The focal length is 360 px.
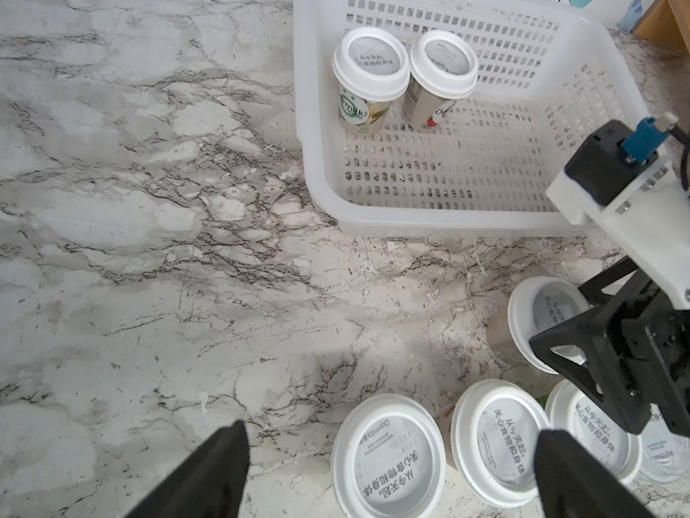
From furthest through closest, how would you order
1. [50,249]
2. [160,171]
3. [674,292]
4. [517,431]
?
[160,171] → [50,249] → [517,431] → [674,292]

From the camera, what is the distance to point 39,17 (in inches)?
14.99

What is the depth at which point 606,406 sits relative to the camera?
7.15 inches

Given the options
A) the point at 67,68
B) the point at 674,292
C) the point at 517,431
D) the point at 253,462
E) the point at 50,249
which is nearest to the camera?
the point at 674,292

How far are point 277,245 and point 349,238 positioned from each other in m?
0.066

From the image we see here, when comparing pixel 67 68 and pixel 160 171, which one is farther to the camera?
pixel 67 68

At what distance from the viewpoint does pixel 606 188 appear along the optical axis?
0.535 feet

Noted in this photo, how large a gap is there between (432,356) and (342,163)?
0.197m

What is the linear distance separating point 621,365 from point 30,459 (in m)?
0.355

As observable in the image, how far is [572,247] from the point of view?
38.7 centimetres

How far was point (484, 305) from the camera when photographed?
13.63 inches

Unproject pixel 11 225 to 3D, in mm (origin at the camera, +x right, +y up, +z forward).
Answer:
(-251, 25, 310)

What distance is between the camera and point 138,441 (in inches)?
10.77

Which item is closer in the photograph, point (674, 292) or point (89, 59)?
point (674, 292)

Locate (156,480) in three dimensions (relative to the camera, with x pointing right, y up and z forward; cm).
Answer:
(-12.3, -13.7, 26.7)

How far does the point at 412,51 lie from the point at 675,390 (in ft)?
1.052

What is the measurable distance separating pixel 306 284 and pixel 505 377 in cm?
19.8

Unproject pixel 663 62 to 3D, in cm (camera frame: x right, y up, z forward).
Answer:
(56.9, 32.9, 56.3)

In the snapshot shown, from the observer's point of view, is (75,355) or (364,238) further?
(364,238)

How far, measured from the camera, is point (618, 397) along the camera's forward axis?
174 mm

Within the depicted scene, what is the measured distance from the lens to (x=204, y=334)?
302mm

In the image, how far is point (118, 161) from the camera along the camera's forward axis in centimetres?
34.1

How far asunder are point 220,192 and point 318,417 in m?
0.202
